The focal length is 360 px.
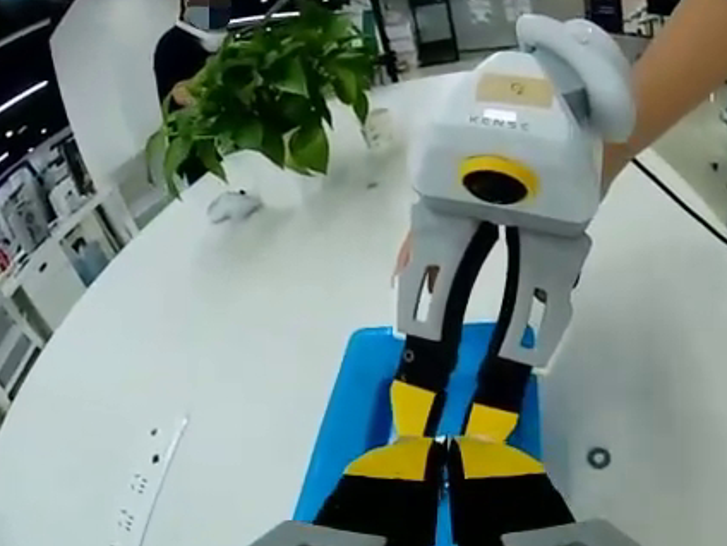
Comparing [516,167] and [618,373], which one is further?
[618,373]

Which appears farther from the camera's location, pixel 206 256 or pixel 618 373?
pixel 206 256

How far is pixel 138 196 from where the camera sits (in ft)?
6.409

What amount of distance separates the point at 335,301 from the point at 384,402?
0.141 meters

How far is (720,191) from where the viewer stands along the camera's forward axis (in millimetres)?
1401

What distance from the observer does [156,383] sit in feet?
1.159

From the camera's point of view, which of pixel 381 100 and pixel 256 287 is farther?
pixel 381 100

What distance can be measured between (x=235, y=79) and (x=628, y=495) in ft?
1.976

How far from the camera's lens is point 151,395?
34.0cm

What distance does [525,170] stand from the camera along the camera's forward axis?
0.333ft

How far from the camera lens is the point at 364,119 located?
57.1 cm

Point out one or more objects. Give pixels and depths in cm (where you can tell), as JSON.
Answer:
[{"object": "table", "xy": [263, 325], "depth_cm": 37.5}, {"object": "leafy plant", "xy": [254, 102], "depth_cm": 43.0}, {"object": "white power strip", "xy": [131, 522]}]

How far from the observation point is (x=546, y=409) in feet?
0.680

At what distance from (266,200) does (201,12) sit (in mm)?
1018

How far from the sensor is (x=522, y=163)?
0.100 metres

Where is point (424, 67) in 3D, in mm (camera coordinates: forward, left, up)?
(5456, -889, 3529)

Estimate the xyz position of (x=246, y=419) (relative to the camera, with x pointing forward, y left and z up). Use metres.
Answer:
(0.281, 0.105, -0.122)

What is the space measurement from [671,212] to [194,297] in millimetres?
631
